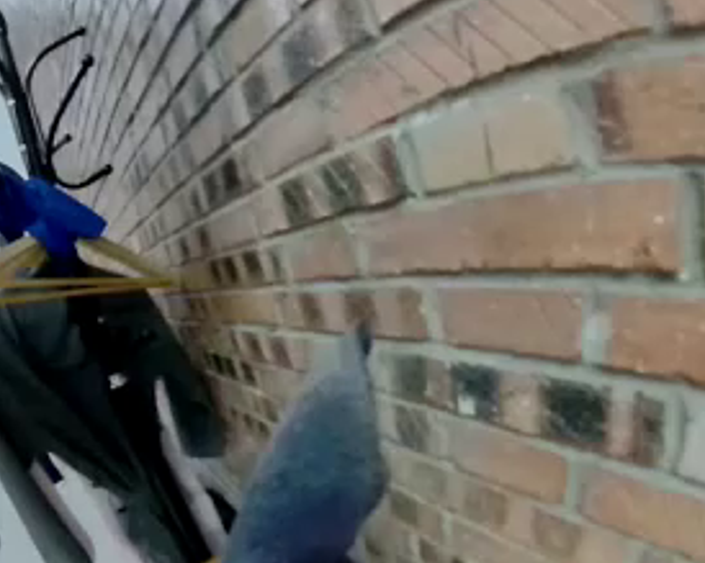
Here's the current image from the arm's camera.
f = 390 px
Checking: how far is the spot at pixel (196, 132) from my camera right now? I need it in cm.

51.5 centimetres

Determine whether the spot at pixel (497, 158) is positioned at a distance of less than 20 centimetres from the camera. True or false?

false

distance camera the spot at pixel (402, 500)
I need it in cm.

40.8 centimetres

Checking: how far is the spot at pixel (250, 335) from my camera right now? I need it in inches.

22.8 inches

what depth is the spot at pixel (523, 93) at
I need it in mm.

228 millimetres

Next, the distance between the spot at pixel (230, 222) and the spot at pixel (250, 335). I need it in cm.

17.4 centimetres

